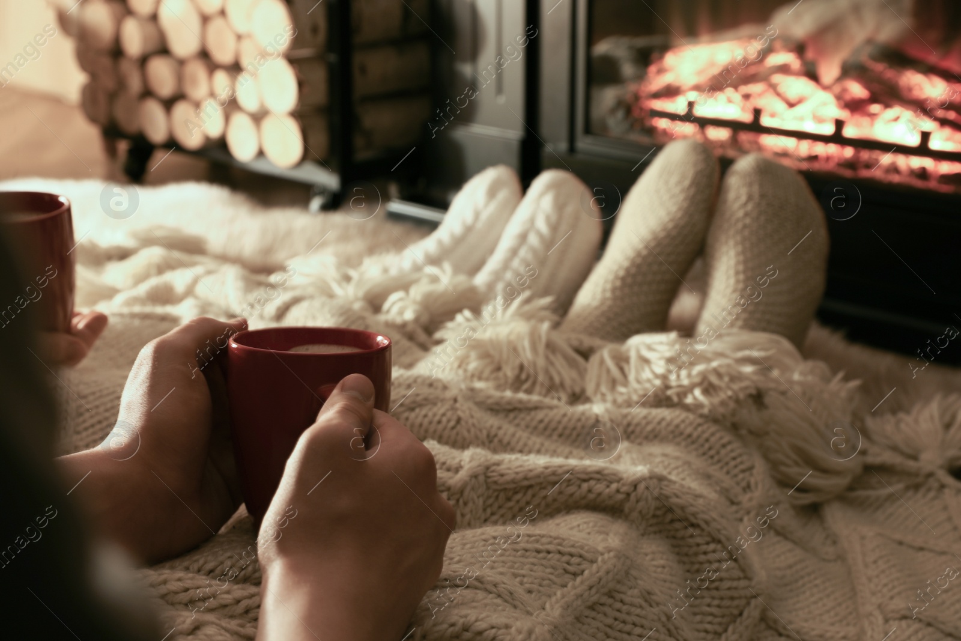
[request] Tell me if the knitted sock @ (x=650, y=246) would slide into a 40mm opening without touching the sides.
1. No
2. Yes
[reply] 1. No
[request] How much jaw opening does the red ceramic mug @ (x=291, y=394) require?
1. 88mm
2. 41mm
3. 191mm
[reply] 1. 88mm
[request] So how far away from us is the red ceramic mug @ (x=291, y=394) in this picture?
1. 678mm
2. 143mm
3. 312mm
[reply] 1. 678mm
